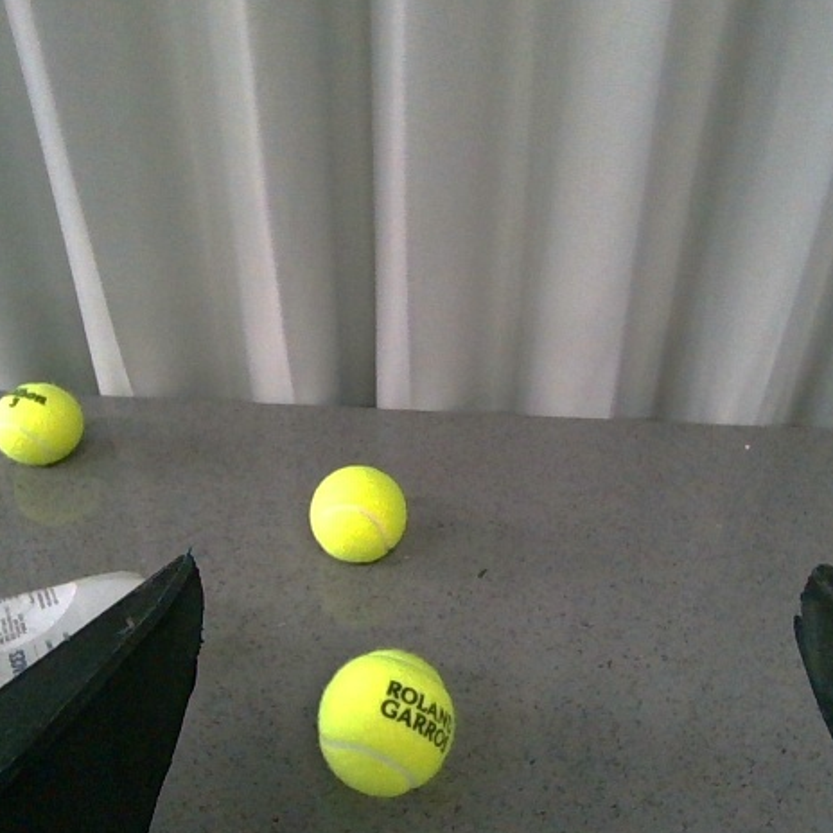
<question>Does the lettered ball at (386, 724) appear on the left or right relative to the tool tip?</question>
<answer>Left</answer>
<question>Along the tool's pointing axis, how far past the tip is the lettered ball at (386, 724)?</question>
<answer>0.132 metres</answer>
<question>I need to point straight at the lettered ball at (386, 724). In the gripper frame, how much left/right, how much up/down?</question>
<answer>Left by 0.028 metres and down by 0.208 metres</answer>
